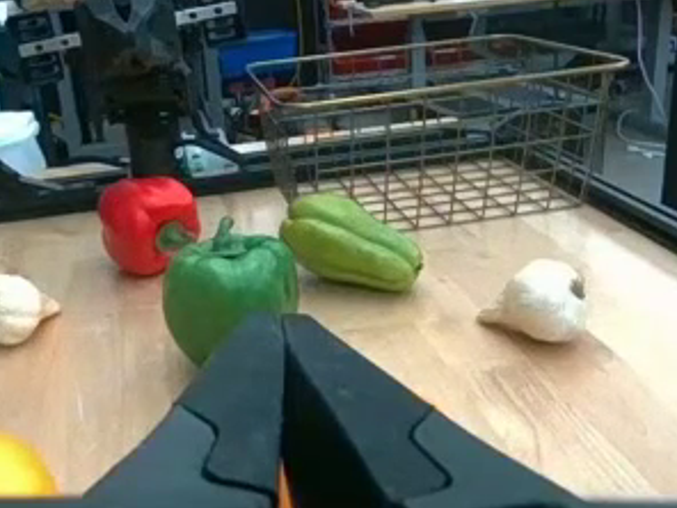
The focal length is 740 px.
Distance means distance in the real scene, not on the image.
Question: What is the Euclidean distance between pixel (440, 369) and pixel (40, 24)?
Answer: 15.4 inches.

Question: Guess how far pixel (440, 369) is from the lens.
Answer: 17.5 inches.

Question: camera to pixel (76, 360) distance pls
Answer: 18.2 inches.

Question: How far is pixel (518, 369) located from pixel (595, 264)?
Answer: 6.2 inches.

Question: the depth at pixel (40, 24)?
Answer: 21.3 inches.

Question: Compute the depth of pixel (595, 264) in camera coordinates.
Answer: 22.2 inches.

Question: From where the camera stands, is pixel (152, 232) or pixel (158, 76) closer?
Answer: Pixel (152, 232).

Question: Check whether the distance from the camera to pixel (518, 369) is below 9.1 inches. Reply YES or NO.
Answer: NO.

